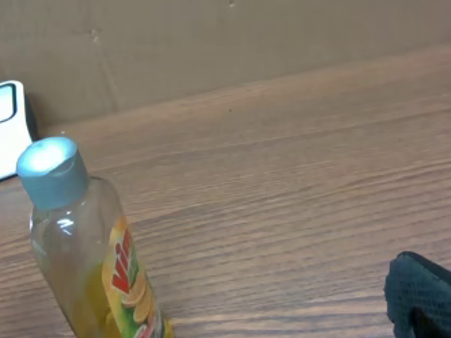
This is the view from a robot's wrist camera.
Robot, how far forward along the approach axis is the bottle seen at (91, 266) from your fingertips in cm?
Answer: ~9.7 centimeters.
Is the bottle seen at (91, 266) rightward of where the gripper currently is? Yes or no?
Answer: No.
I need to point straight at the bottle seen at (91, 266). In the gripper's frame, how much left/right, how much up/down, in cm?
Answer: Left 4.4 centimeters, down 9.2 centimeters.
